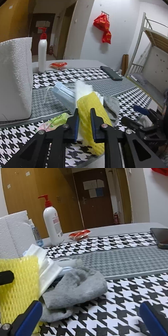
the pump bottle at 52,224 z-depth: 16.0 inches.
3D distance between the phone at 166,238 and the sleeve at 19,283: 14.1 inches.
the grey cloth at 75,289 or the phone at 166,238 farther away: The phone.
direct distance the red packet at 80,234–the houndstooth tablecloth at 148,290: 12.5 inches.
